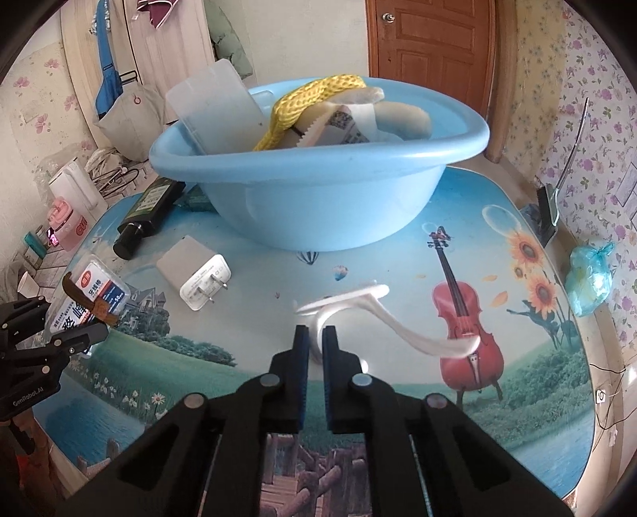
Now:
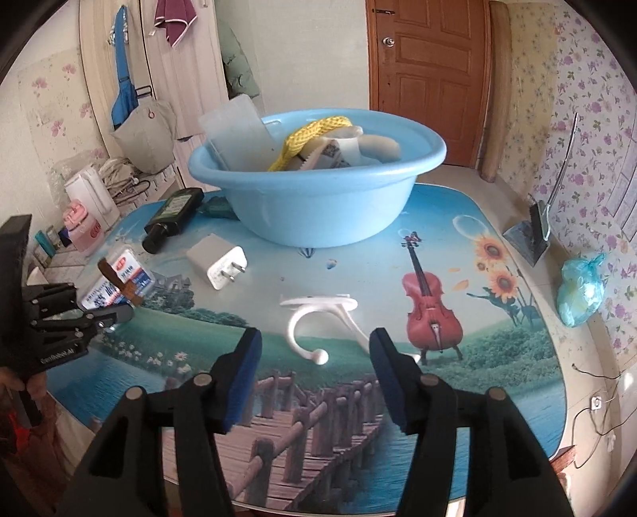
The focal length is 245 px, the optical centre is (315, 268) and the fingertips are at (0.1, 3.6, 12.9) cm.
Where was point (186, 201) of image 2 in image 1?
[162, 194]
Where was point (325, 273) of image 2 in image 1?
[332, 285]
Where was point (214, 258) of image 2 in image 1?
[189, 270]
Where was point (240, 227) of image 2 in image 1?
[224, 225]
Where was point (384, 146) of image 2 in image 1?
[409, 117]
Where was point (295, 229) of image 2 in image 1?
[293, 228]
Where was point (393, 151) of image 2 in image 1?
[421, 124]
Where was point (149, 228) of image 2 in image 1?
[121, 228]
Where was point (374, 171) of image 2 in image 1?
[399, 151]
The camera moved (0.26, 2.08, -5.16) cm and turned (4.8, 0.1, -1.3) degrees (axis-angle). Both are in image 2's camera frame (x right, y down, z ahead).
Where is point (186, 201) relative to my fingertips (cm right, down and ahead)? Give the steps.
In image 1: (162, 194)
Lens distortion: too large to triangulate
Depth ~ 28.2 cm
Right of the camera ~ -17.0 cm
Down from the camera ~ -8.8 cm
From the fingertips = (right, down, depth) - fingertips = (-17.0, -8.8, 28.2) - (0.1, 3.6, 12.9) = (-17.1, -12.4, 15.3) cm
Is that point where the fingertips would close? no
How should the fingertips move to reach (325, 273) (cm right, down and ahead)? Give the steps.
In image 1: (332, 285)
Lens distortion: small
With the camera's turn undone = (332, 285) rotated by (-4.8, -0.1, 1.3) degrees = (331, 306)
Shift in y = 306 - 273 = 33 px
Pixels from centre = 306 - 268 = 38 px
Depth = (focal length * move down - pixels from centre * move ahead) / shift = (245 * 2.08 - 38 * (-5.16)) / 33 = (509.6 - (-196.08)) / 33 = 705.68 / 33 = 21.4 cm
Right of the camera = (x - centre x) * depth / focal length = (325 - 315) * 21.4 / 245 = 0.9 cm
Down from the camera = (y - centre y) * depth / focal length = (273 - 268) * 21.4 / 245 = 0.4 cm
From the fingertips = (right, down, depth) - fingertips = (0.9, 0.4, 21.4) - (0.1, 3.6, 12.9) = (0.8, -3.2, 8.5) cm
Is that point where the fingertips would close? no
